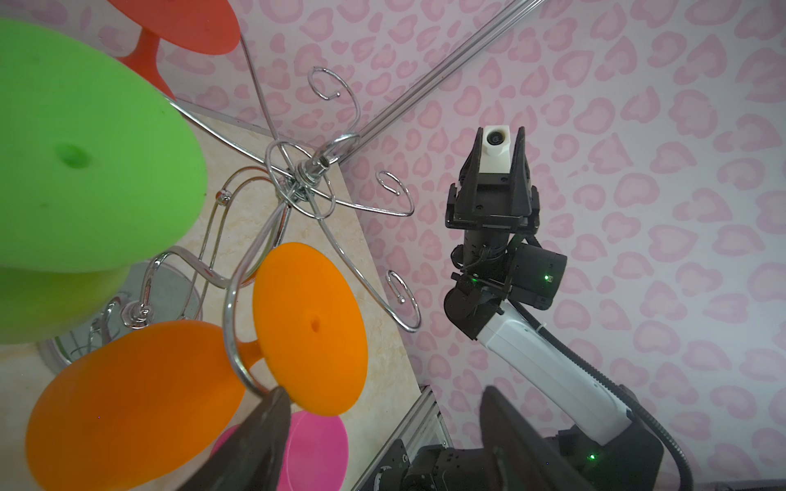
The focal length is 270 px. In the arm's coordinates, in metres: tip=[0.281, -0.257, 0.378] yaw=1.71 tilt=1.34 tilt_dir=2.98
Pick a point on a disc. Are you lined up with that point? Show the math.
Disc: pixel (309, 328)
Where the gripper would land if it went straight down: (317, 419)
Offset right in the picture ≈ -0.011 m
Offset up in the picture ≈ 0.033 m
Picture right, in the arm's axes = (cos(yaw), sin(yaw)) = (cos(1.71), sin(1.71)) = (-0.139, 0.990)
Picture up, in the arm's axes = (-sin(yaw), cos(yaw)) = (-0.990, -0.139)
Move = offset right · picture right + offset up · picture up = -0.011 · (-0.139, 0.990) + 0.033 · (-0.990, -0.139) = (-0.031, -0.015) m
Goal = tip + move = (0.281, -0.257) + (-0.031, -0.015) = (0.250, -0.272) m
Length of the move = √((-0.031)² + (-0.015)²) = 0.034 m
Lined up (within 0.02 m)? 0.034 ≥ 0.02, so no
